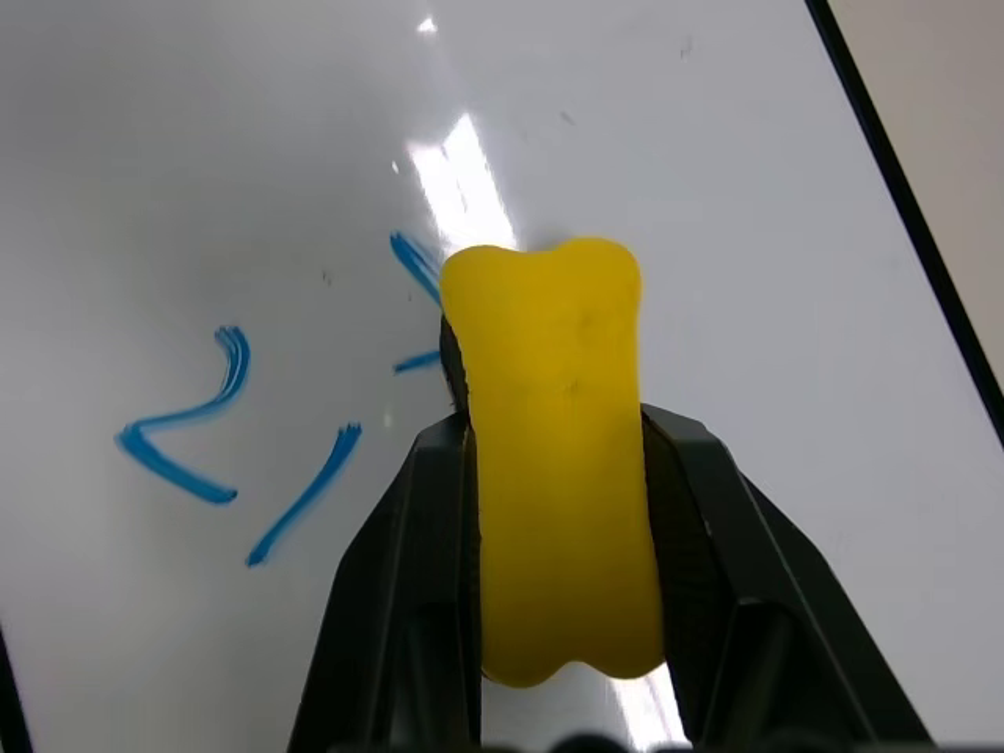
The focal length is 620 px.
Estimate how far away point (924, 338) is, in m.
0.12
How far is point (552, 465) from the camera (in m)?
0.09
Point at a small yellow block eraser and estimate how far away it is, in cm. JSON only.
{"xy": [545, 322], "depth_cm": 9.0}
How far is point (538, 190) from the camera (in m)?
0.12
